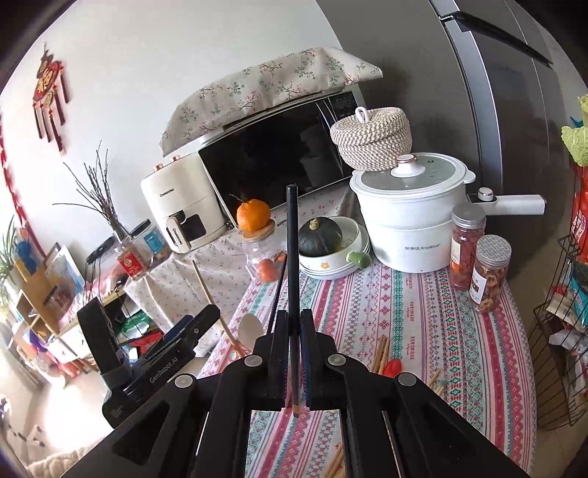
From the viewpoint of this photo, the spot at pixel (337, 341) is 35.8 cm away.
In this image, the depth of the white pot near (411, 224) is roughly 32.3 cm.
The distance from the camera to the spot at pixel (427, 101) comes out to 41.9 cm.
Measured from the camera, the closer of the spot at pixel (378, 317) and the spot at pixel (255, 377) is the spot at pixel (255, 377).
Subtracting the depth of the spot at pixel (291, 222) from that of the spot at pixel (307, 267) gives 35.1 cm.
